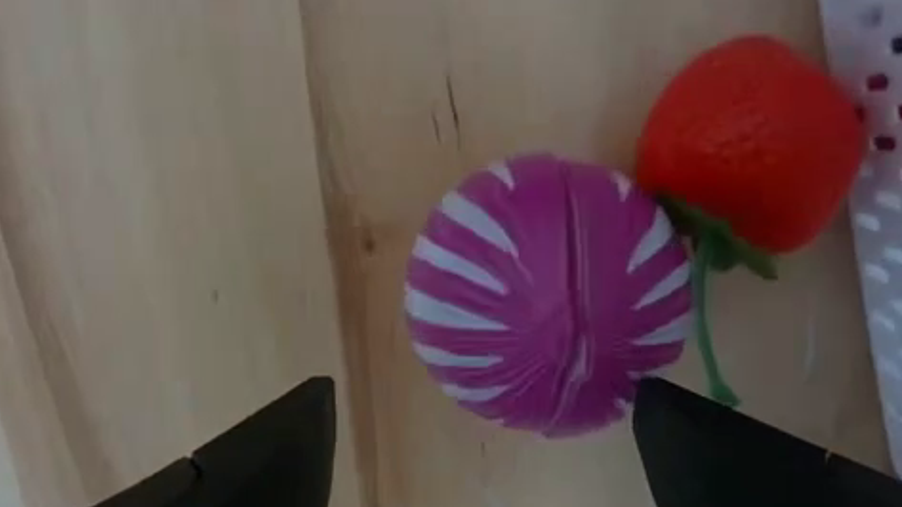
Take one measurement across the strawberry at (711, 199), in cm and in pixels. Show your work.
Actual size ≈ 3.5 cm
Endpoints: (637, 159), (798, 246)
Size in pixels = sqrt((798 - 637)^2 + (246 - 159)^2) = 183 px
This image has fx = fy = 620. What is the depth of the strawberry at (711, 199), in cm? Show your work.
Distance from the camera = focal length * actual size / size in pixels = 620 * 3.5 / 183 = 11.9 cm
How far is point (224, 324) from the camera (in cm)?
15.4
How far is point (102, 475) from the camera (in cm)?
16.6
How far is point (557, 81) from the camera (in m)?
0.138
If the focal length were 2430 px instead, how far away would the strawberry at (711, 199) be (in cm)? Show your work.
Distance from the camera = focal length * actual size / size in pixels = 2430 * 3.5 / 183 = 46.5 cm
